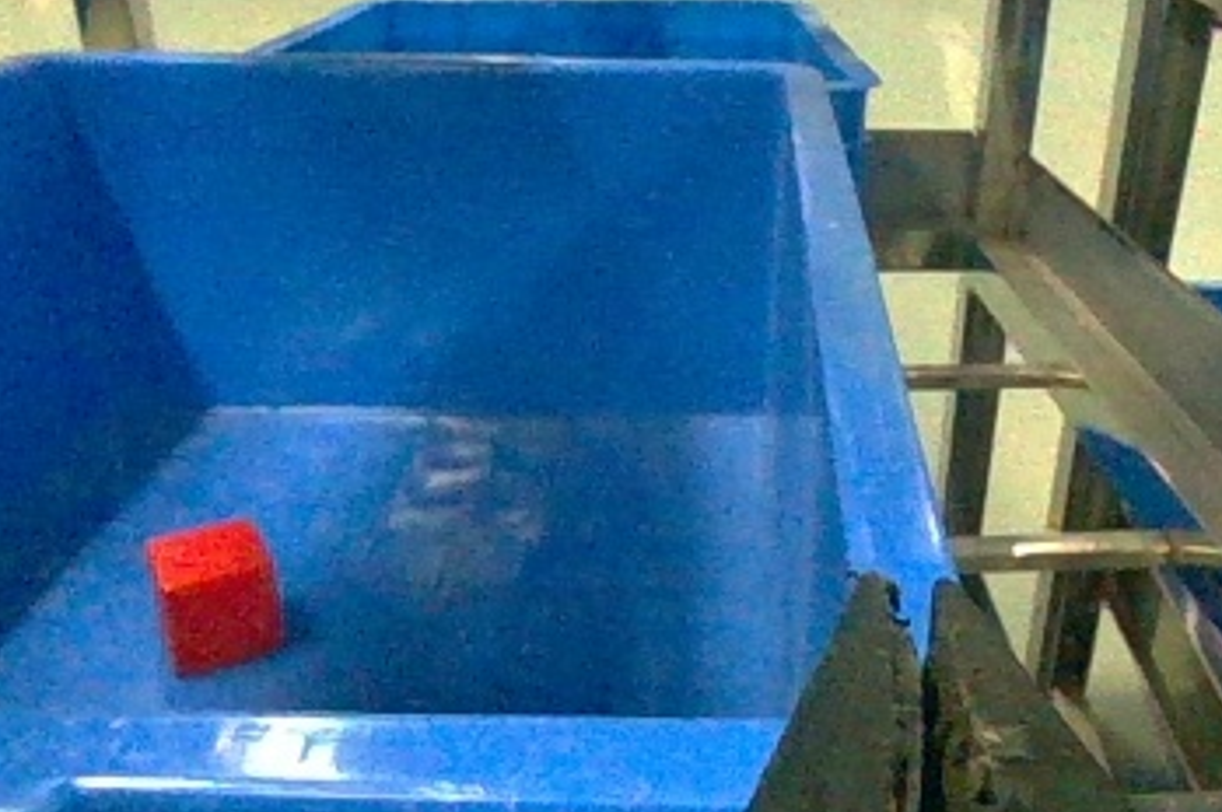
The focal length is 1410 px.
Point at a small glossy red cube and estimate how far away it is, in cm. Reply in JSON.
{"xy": [215, 572], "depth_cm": 46.2}
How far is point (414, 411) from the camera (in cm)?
66.3
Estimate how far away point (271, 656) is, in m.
0.484
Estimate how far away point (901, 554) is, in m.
0.232
